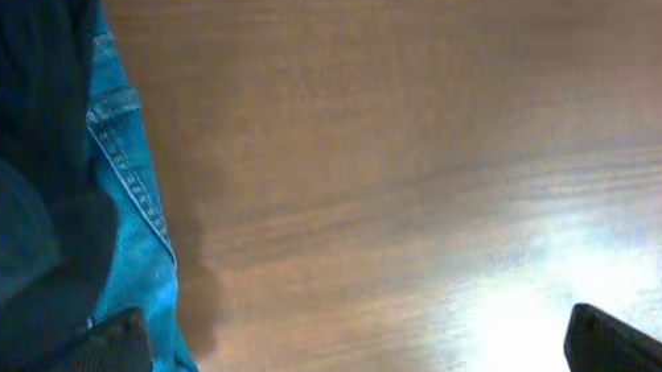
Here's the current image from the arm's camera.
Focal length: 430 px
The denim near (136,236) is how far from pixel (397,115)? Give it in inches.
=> They're about 8.4 inches apart.
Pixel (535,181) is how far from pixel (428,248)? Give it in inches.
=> They're about 4.6 inches apart.
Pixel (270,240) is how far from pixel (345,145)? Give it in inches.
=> They're about 3.8 inches apart.
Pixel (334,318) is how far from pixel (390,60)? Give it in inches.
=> They're about 8.6 inches apart.
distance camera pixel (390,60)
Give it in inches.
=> About 13.5 inches.
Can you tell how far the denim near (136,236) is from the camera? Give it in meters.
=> Close to 0.301 meters.
